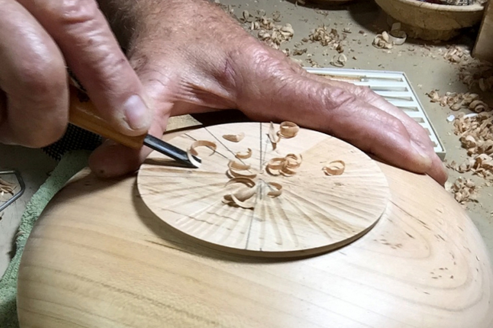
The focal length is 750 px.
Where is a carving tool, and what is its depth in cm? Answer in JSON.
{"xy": [105, 130], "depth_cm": 35.5}
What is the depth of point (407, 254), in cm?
33.7
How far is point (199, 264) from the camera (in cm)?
32.5
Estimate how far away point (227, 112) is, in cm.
45.4
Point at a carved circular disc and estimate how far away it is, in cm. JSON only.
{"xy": [271, 217], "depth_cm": 33.9}
